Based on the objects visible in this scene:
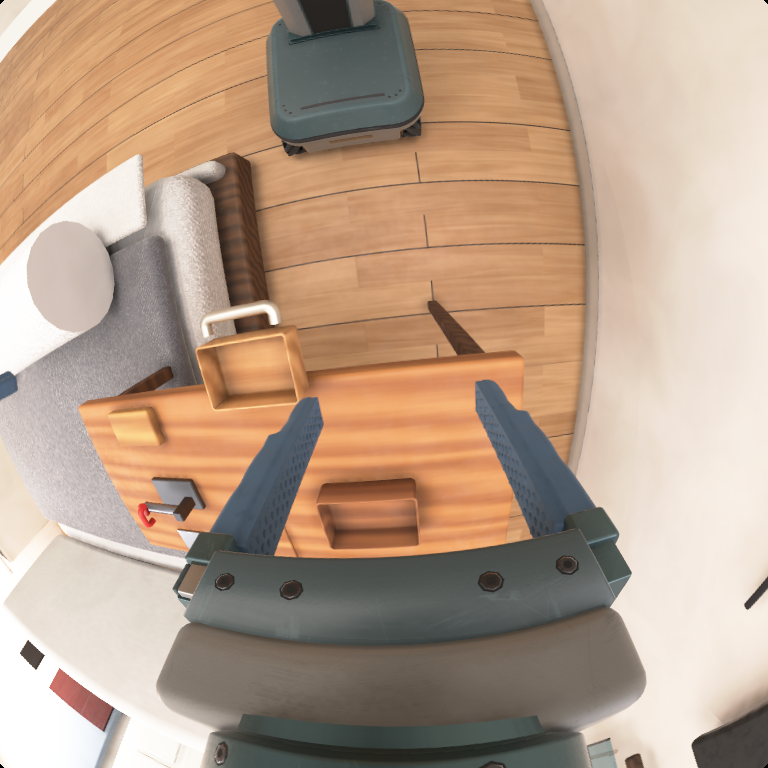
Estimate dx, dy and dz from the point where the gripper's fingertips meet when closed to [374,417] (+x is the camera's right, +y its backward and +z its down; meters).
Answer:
(-0.020, -0.280, 0.036)

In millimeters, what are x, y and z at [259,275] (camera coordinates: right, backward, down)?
(-441, -1053, -385)

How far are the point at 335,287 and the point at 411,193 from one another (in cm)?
43.7

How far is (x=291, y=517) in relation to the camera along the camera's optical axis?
529 millimetres

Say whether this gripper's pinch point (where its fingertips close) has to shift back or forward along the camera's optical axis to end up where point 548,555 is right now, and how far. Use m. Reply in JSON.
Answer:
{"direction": "back", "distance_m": 0.117}

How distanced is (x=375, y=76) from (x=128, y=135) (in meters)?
1.20

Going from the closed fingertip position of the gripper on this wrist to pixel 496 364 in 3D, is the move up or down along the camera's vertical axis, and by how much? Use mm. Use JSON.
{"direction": "up", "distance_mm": 36}

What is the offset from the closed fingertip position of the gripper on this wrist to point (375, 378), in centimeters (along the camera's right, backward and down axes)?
(-1.8, -25.8, -1.7)

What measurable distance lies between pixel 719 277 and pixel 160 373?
1401 millimetres

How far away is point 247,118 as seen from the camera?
87.8cm

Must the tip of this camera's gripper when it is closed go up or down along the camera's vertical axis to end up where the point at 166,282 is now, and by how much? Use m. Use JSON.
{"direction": "up", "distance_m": 0.276}

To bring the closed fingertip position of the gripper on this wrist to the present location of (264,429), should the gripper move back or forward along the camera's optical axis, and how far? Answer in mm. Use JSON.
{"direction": "forward", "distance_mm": 294}

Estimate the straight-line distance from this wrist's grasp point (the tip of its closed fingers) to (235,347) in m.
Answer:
0.33

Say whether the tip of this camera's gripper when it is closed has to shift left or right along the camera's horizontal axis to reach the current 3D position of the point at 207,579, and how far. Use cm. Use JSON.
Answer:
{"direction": "left", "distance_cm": 4.4}

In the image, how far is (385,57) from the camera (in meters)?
0.61

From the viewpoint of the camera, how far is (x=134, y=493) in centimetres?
54.5

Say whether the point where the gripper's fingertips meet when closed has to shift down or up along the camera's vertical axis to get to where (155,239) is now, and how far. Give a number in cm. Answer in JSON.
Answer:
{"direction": "up", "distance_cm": 38.4}

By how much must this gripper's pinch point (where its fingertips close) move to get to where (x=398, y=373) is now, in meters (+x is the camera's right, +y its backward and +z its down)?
(0.012, -0.255, -0.024)

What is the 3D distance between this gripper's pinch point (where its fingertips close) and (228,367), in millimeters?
343

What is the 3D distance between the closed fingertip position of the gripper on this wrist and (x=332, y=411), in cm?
29.1
